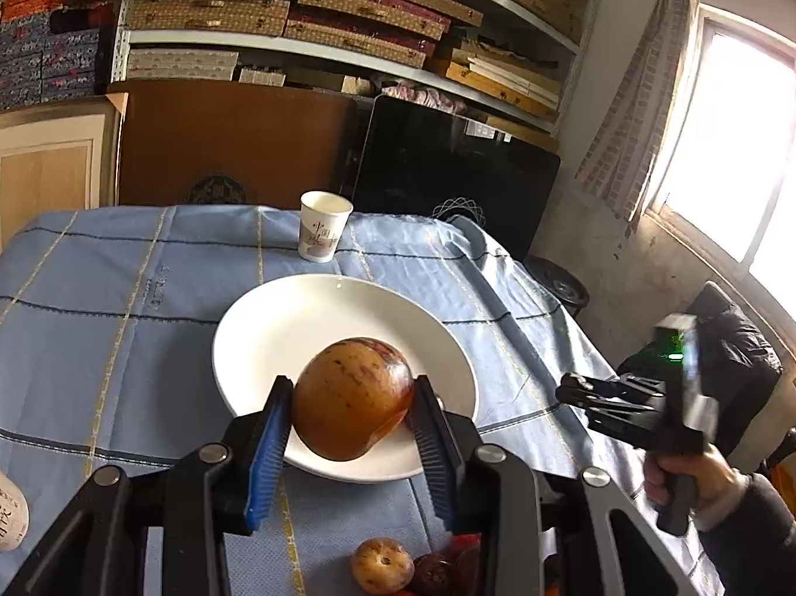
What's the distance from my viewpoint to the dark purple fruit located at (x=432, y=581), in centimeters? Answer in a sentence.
The camera sees the dark purple fruit located at (x=432, y=581) at a depth of 18.9 centimeters.
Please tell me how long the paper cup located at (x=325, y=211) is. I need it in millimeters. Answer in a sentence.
Judging from the image, the paper cup located at (x=325, y=211) is about 102 millimeters long.
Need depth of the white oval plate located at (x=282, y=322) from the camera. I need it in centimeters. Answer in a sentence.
From where the picture was taken, the white oval plate located at (x=282, y=322) is about 38.0 centimeters away.
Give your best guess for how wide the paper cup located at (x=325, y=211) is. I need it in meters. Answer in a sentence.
The real width of the paper cup located at (x=325, y=211) is roughly 0.059 meters.
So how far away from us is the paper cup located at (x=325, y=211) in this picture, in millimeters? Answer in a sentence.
The paper cup located at (x=325, y=211) appears at a camera distance of 467 millimeters.
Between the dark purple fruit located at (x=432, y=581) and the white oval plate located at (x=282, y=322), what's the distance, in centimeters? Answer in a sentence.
The Euclidean distance from the dark purple fruit located at (x=432, y=581) to the white oval plate located at (x=282, y=322) measures 28.8 centimeters.
